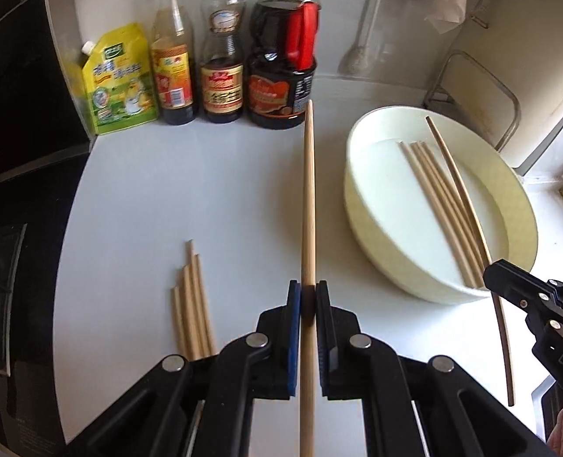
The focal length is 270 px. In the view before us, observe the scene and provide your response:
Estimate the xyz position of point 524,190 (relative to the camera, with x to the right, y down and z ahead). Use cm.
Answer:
(35.3, -5.4, 26.9)

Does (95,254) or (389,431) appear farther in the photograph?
(95,254)

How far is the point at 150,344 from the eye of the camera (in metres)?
0.23

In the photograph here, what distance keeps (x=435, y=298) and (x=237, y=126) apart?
36.6 cm

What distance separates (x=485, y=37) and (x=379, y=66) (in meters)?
0.23

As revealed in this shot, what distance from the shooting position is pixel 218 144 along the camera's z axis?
376 mm

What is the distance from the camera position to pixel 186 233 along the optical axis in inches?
11.74

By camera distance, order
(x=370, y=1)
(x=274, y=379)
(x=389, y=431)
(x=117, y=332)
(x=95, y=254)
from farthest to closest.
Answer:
(x=370, y=1) → (x=95, y=254) → (x=117, y=332) → (x=274, y=379) → (x=389, y=431)

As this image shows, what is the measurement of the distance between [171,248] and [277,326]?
231mm

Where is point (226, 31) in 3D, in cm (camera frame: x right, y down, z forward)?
(-7.8, -25.2, 27.4)

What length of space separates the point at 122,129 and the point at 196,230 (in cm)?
26.6

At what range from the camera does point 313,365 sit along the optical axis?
0.11 m

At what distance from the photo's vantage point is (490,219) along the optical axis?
30.8 centimetres

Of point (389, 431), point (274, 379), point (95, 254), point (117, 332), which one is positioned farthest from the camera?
point (95, 254)

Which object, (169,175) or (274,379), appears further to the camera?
(169,175)

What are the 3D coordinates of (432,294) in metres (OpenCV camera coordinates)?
(0.146, 0.066, 0.227)

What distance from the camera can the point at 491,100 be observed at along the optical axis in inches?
12.35

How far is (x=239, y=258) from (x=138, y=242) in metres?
0.13

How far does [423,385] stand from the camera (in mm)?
61

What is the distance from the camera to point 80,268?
0.856 feet

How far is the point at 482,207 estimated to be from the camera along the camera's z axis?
319 mm

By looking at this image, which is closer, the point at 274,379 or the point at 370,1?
the point at 274,379

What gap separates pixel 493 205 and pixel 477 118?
0.565ft
